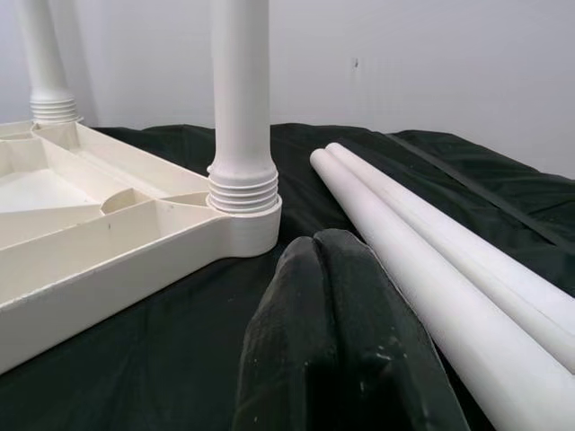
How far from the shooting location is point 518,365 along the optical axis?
14.6cm

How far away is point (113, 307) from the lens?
20.2 centimetres

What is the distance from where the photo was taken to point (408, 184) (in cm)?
39.5

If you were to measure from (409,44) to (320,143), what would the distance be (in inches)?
7.83

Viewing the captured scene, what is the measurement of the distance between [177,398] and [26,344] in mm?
78

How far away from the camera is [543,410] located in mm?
129

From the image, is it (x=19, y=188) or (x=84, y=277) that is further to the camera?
(x=19, y=188)

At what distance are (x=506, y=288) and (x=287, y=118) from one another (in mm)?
438

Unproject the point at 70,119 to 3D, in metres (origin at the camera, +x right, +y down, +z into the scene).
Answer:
(-0.272, -0.112, 0.448)

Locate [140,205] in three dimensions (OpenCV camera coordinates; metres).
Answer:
(-0.115, -0.004, 0.280)

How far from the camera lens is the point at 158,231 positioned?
0.282m

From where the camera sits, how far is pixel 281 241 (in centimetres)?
28.6

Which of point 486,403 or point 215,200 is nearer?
point 486,403

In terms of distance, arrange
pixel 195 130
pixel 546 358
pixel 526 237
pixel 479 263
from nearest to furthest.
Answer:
pixel 546 358
pixel 479 263
pixel 526 237
pixel 195 130

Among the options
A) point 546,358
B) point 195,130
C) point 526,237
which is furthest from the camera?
point 195,130

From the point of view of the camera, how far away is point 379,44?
0.540 metres

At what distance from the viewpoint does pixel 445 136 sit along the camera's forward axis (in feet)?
1.849

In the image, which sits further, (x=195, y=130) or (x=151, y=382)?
(x=195, y=130)

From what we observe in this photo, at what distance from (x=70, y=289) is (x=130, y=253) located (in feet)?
0.111

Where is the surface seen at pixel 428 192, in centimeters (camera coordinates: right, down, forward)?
(14.6, -1.8, 37.9)

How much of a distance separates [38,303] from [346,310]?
0.551 ft

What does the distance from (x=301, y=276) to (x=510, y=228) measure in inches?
12.61

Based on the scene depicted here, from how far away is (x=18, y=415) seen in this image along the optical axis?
0.151 m
